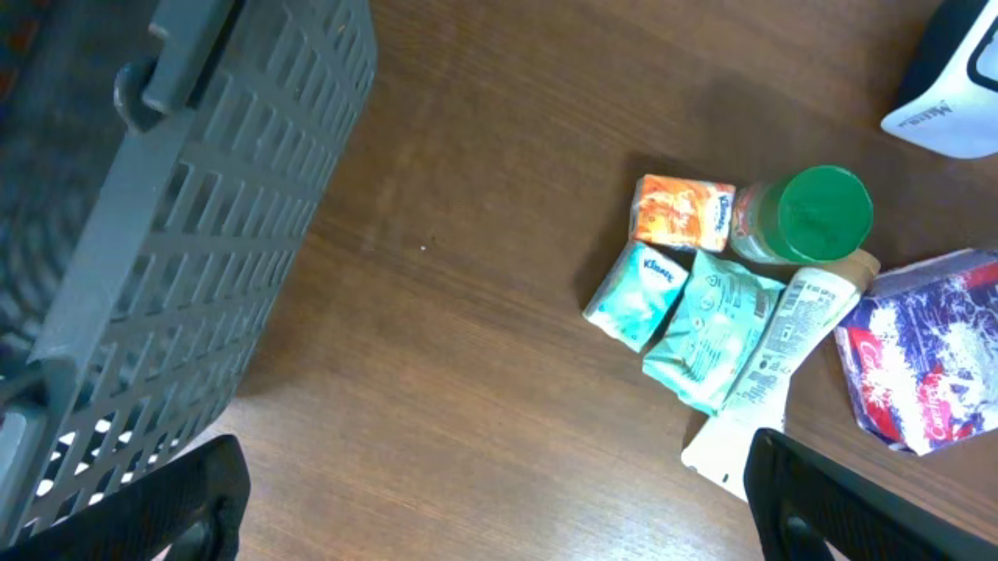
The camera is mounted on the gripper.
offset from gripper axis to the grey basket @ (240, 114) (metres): left: 0.106 and up: 0.043
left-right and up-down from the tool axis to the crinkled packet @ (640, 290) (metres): right: 0.107 and down: 0.106
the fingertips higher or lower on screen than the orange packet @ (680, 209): lower
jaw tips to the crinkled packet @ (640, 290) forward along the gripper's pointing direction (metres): 0.276
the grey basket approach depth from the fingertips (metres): 0.145
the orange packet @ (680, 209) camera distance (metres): 0.393
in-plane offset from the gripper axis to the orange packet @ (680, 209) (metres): right: 0.139 and down: 0.050
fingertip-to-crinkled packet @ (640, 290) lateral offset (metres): right: 0.107
